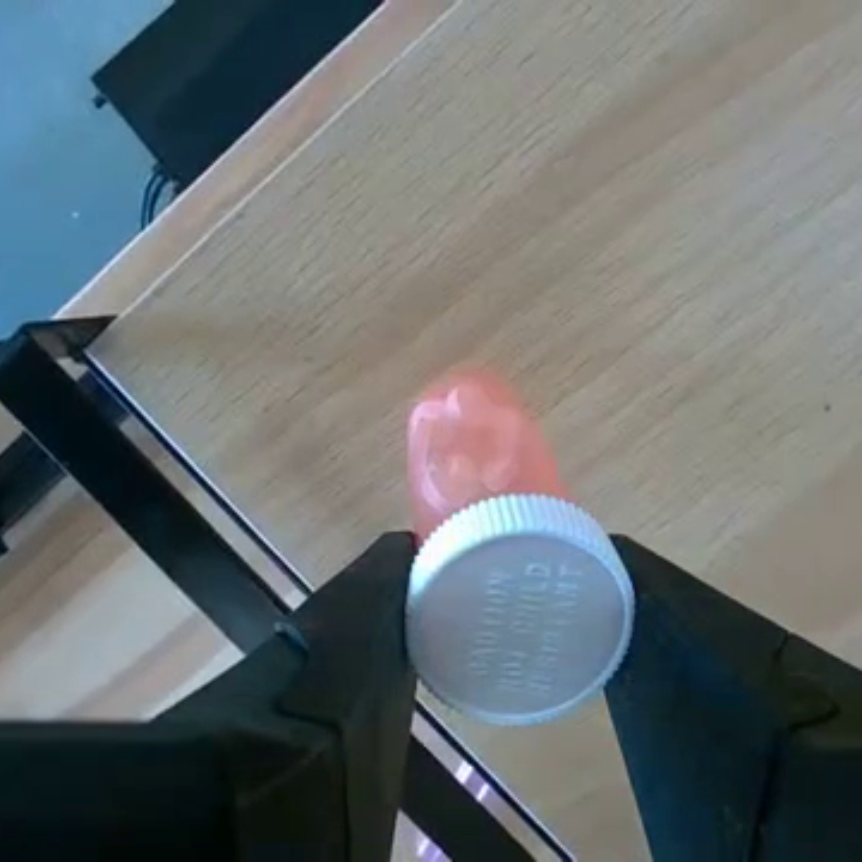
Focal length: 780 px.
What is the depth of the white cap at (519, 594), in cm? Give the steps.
Real size ≈ 2.6 cm
Endpoints: (519, 496), (519, 724)
Size in the image = 724 - 496 = 228 px
Distance from the camera = focal length · real size / size in the image = 780 · 2.6 / 228 = 8.9 cm
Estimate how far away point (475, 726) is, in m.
0.167
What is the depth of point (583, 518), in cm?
8.6
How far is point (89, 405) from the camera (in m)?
0.121
